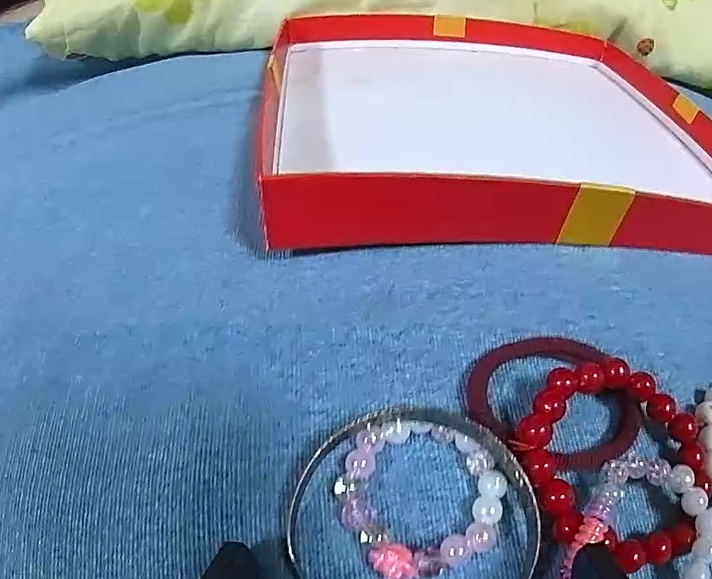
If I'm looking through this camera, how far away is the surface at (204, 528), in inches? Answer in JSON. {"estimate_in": 5}
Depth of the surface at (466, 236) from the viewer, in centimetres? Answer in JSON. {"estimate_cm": 19}
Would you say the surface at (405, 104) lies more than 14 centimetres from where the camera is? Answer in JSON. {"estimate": true}
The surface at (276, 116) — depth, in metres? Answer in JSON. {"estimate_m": 0.26}
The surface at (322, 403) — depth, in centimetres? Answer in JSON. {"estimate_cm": 15}
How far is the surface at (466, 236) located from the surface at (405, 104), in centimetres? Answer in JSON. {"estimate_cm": 13}
